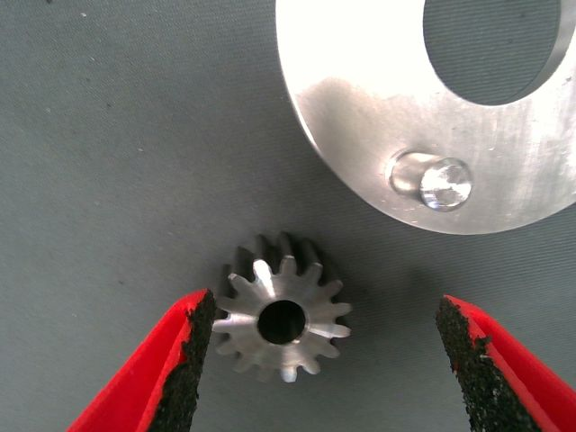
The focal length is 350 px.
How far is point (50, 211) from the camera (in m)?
0.106
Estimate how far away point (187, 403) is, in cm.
7.5
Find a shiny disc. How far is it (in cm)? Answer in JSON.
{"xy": [360, 107], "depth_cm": 10.2}
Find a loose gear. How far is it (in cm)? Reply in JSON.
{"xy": [281, 319], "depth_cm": 10.6}
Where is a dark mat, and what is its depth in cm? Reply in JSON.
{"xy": [107, 135], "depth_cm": 10.2}
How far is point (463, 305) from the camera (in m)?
0.090
